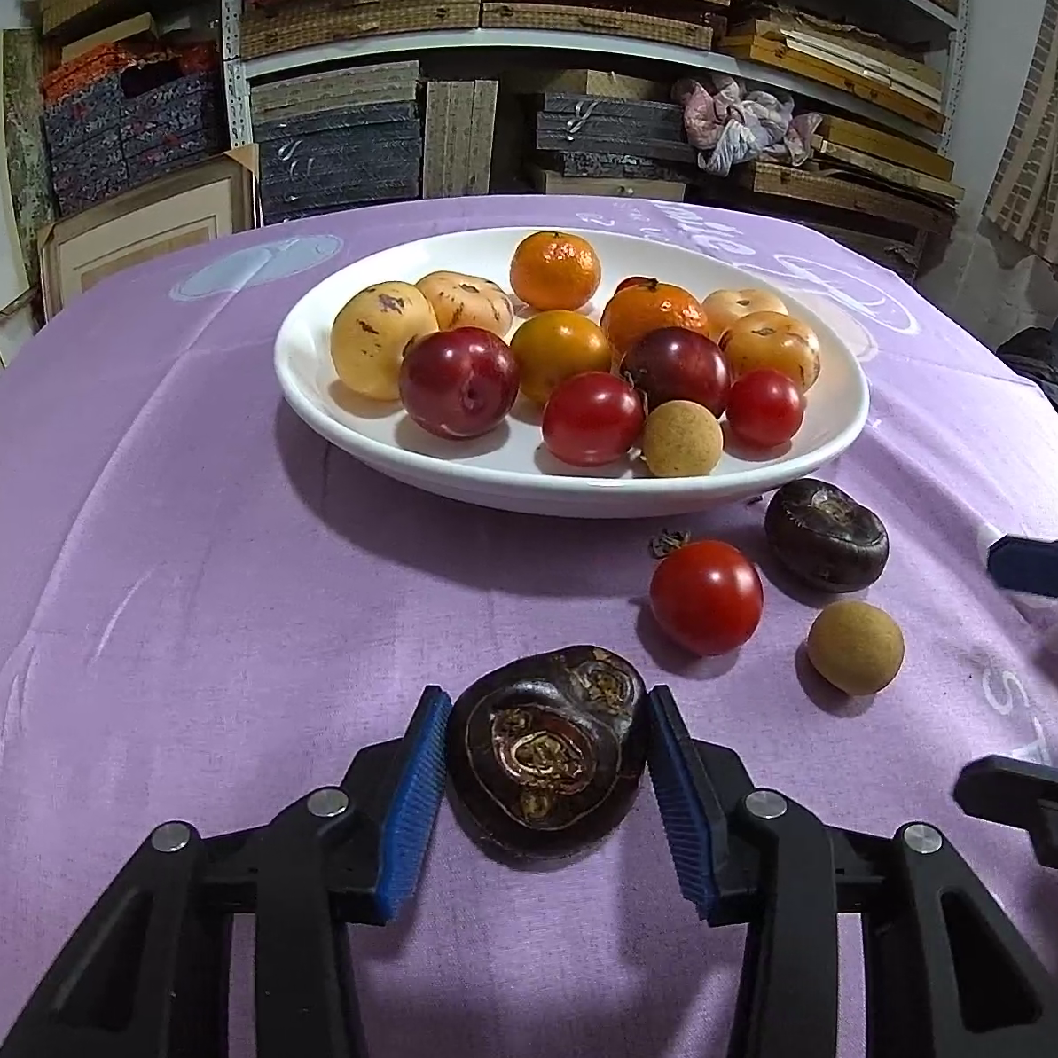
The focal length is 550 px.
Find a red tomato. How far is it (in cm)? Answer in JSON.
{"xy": [707, 597], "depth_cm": 13.4}
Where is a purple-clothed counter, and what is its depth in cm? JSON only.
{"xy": [130, 597], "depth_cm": 14.8}
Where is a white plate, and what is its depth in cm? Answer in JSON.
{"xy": [387, 455], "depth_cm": 14.0}
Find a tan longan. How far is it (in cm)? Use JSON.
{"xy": [855, 647], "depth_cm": 12.7}
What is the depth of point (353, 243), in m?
0.400
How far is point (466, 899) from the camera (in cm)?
10.2
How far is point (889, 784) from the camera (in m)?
0.121
